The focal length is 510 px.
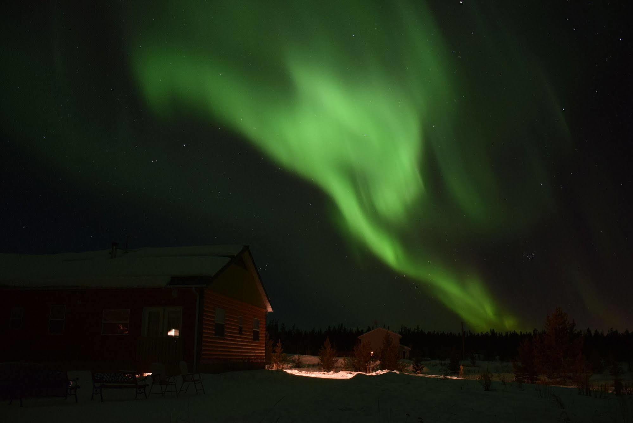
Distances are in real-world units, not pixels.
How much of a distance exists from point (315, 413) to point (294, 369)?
687 inches

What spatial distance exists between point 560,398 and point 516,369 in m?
20.2

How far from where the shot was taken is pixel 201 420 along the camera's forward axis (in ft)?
28.0

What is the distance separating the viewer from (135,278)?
18656 millimetres

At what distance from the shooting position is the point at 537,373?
3055 cm

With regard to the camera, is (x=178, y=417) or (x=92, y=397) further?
(x=92, y=397)

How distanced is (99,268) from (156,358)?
509 cm

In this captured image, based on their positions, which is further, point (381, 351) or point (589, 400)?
point (381, 351)

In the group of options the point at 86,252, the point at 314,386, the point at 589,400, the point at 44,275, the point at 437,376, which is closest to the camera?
the point at 589,400

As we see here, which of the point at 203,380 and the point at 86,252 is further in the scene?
the point at 86,252

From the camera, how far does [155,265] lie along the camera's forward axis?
20141 mm

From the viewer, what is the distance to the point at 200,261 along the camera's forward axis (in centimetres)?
2017

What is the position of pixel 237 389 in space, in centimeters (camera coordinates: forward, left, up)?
(1425, 223, -502)

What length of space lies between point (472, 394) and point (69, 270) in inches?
646

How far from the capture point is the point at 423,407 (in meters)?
9.60

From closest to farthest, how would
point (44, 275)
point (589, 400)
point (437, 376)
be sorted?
point (589, 400), point (437, 376), point (44, 275)

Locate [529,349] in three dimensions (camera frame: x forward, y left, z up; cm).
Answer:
(3047, -1282, -833)

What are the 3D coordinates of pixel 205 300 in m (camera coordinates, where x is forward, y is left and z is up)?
(18.22, 4.00, -3.20)

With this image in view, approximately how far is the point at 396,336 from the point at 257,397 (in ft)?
178

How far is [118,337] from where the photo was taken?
18328 mm

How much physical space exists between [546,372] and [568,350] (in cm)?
219

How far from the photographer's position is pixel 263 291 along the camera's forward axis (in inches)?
1014

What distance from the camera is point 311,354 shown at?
215ft
